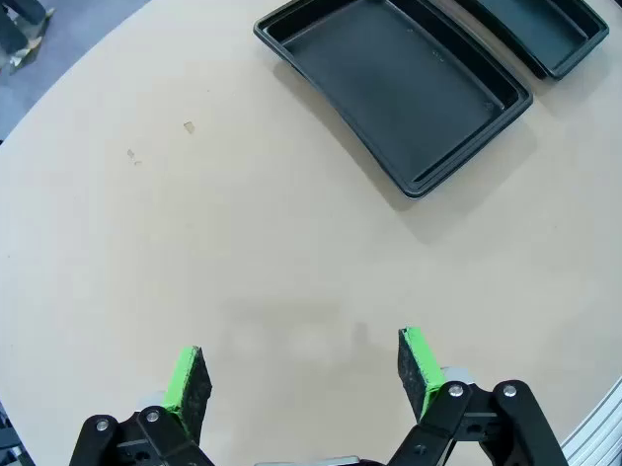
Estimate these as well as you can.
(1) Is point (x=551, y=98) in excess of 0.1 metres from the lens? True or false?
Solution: True
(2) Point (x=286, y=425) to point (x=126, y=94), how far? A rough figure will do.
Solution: 0.32 metres
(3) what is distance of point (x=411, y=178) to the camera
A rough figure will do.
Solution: 0.25 metres
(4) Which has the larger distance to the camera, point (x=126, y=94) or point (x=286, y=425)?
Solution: Point (x=126, y=94)
